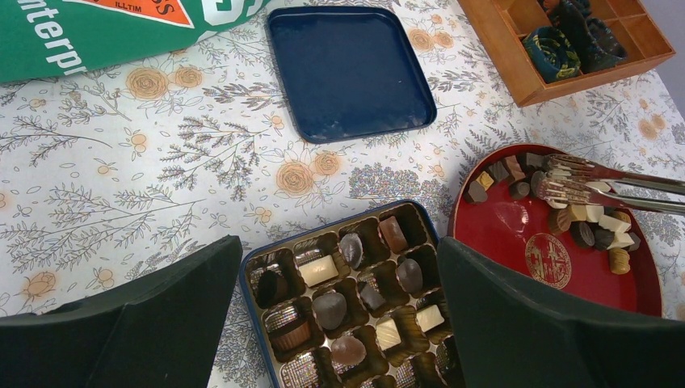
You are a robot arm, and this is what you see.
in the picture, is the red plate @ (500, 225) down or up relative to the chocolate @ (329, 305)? Up.
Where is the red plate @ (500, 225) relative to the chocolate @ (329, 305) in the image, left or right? Right.
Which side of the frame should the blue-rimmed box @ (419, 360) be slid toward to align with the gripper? Left.
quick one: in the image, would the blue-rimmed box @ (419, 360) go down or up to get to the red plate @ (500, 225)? Up.
